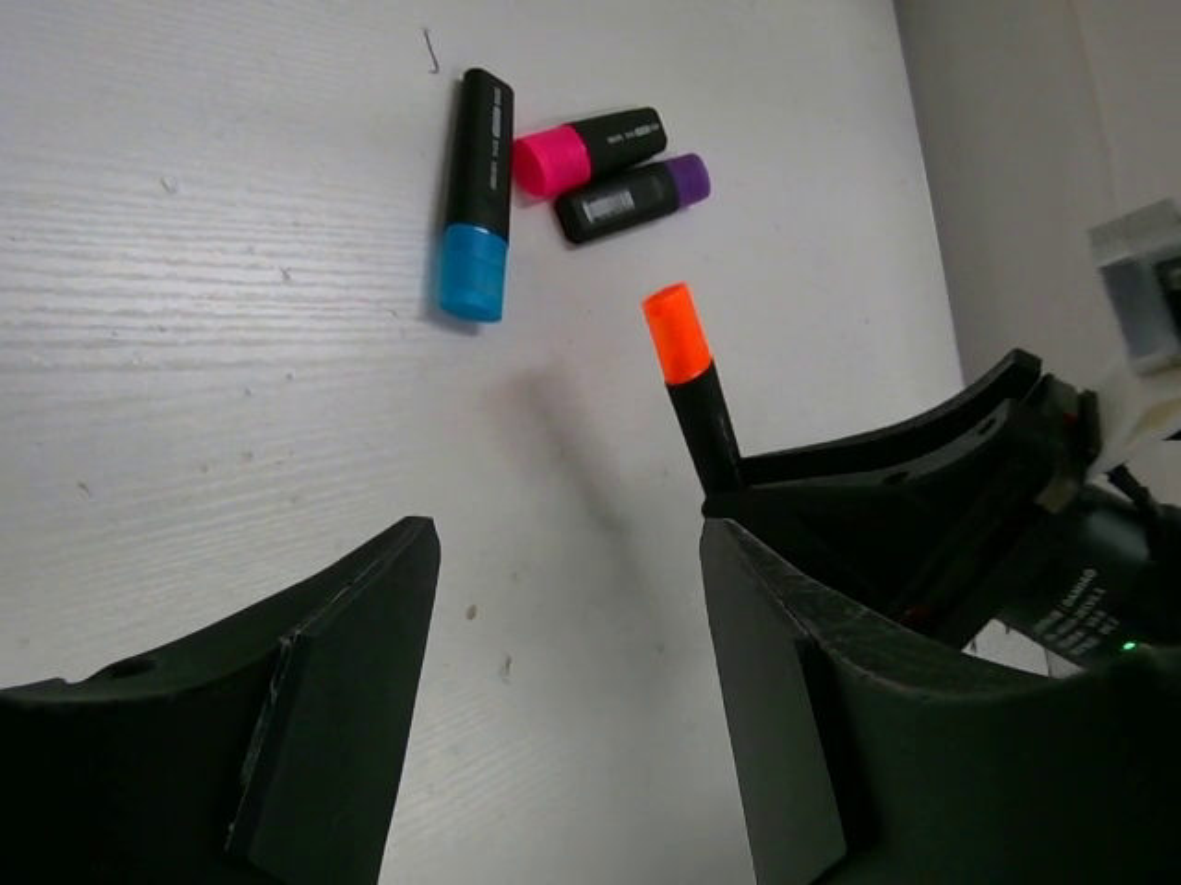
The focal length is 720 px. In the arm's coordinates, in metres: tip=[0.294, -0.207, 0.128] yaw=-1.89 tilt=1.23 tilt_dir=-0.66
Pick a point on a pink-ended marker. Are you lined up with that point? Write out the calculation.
Pink-ended marker: pixel (587, 148)
Going straight down, the gripper lands at: (325, 558)
Gap right in the picture ≈ 0.096 m
Gap up in the picture ≈ 0.184 m
Picture right, in the arm's axes = (cos(yaw), sin(yaw)) = (cos(-1.89), sin(-1.89)) = (-0.314, -0.949)
Picture up, in the arm's axes = (-sin(yaw), cos(yaw)) = (0.949, -0.314)
Move = gap right × picture right + gap up × picture up = 0.096 × (-0.314, -0.949) + 0.184 × (0.949, -0.314) = (0.144, -0.149) m
Target = tip + move = (0.294, -0.207) + (0.144, -0.149) = (0.438, -0.356) m
Length of the move = √(0.144² + (-0.149)²) = 0.207 m
Lined up (within 0.02 m)? 0.207 ≥ 0.02, so no
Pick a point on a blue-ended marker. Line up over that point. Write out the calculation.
Blue-ended marker: pixel (475, 194)
Going straight down, the gripper lands at: (325, 558)
Gap right in the picture ≈ 0.040 m
Gap up in the picture ≈ 0.140 m
Picture right, in the arm's axes = (cos(yaw), sin(yaw)) = (cos(-1.89), sin(-1.89)) = (-0.314, -0.949)
Picture up, in the arm's axes = (-sin(yaw), cos(yaw)) = (0.949, -0.314)
Move = gap right × picture right + gap up × picture up = 0.040 × (-0.314, -0.949) + 0.140 × (0.949, -0.314) = (0.120, -0.082) m
Target = tip + move = (0.294, -0.207) + (0.120, -0.082) = (0.414, -0.289) m
Length of the move = √(0.120² + (-0.082)²) = 0.145 m
Already lined up (within 0.02 m)? 0.145 ≥ 0.02, so no
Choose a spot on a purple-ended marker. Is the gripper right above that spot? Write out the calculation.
Purple-ended marker: pixel (633, 196)
Going straight down, the gripper lands at: (325, 558)
Gap right in the picture ≈ 0.129 m
Gap up in the picture ≈ 0.175 m
Picture right, in the arm's axes = (cos(yaw), sin(yaw)) = (cos(-1.89), sin(-1.89)) = (-0.314, -0.949)
Picture up, in the arm's axes = (-sin(yaw), cos(yaw)) = (0.949, -0.314)
Move = gap right × picture right + gap up × picture up = 0.129 × (-0.314, -0.949) + 0.175 × (0.949, -0.314) = (0.126, -0.177) m
Target = tip + move = (0.294, -0.207) + (0.126, -0.177) = (0.420, -0.384) m
Length of the move = √(0.126² + (-0.177)²) = 0.217 m
Lined up (within 0.02 m)? 0.217 ≥ 0.02, so no
